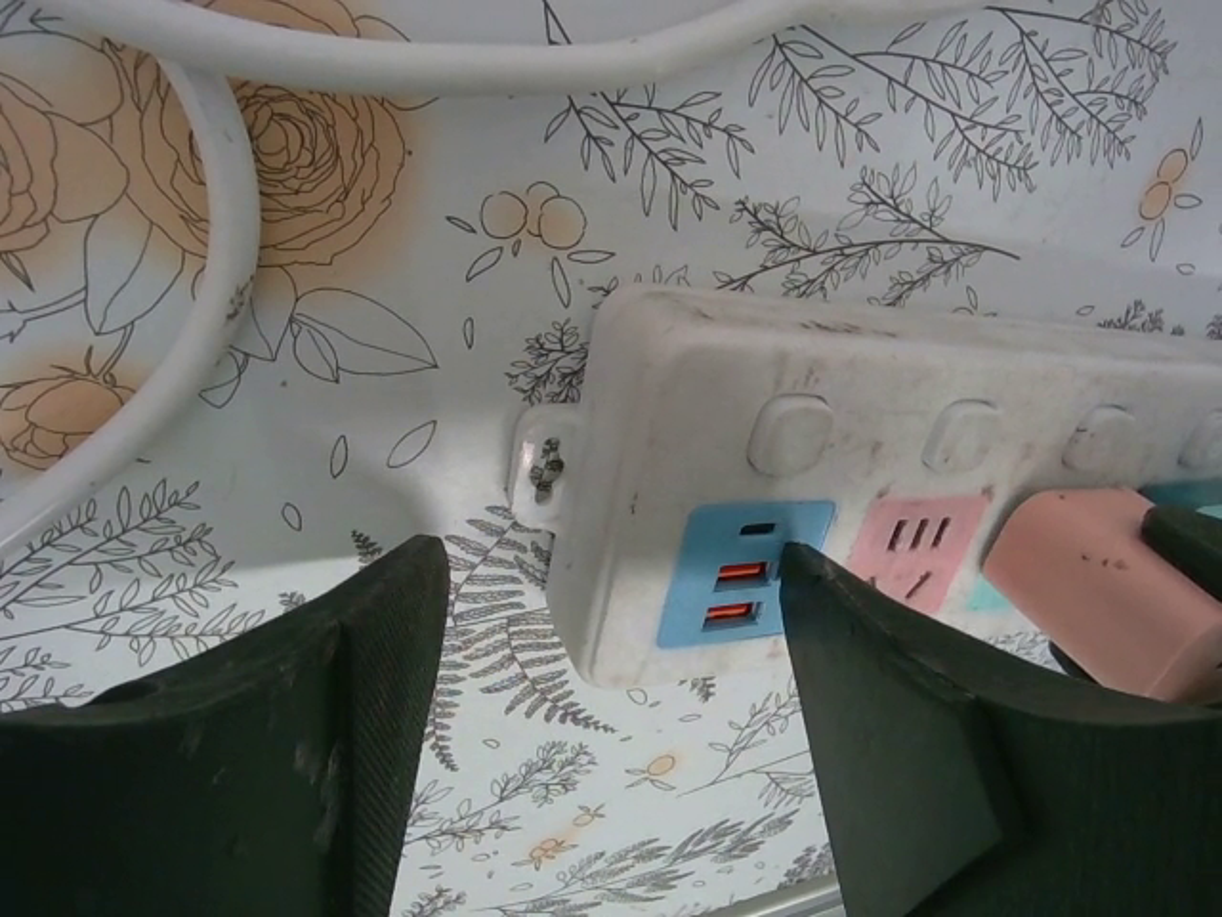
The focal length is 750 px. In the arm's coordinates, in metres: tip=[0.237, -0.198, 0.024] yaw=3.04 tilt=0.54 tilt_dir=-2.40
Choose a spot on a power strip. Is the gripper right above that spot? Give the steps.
Power strip: at (764, 383)
Going straight down, the gripper lands at: (609, 554)
Gap right in the picture ≈ 0.023 m
Gap up in the picture ≈ 0.038 m
Picture right, in the arm's axes = (cos(yaw), sin(yaw)) = (cos(3.04), sin(3.04)) = (-0.995, 0.101)
Picture up, in the arm's axes = (-sin(yaw), cos(yaw)) = (-0.101, -0.995)
Move = gap right × picture right + gap up × picture up = 0.023 × (-0.995, 0.101) + 0.038 × (-0.101, -0.995) = (-0.027, -0.035) m
Target = tip + move = (0.237, -0.198) + (-0.027, -0.035) = (0.210, -0.233) m
Length of the move = √((-0.027)² + (-0.035)²) = 0.044 m
Lined up (within 0.02 m)? 0.044 ≥ 0.02, so no
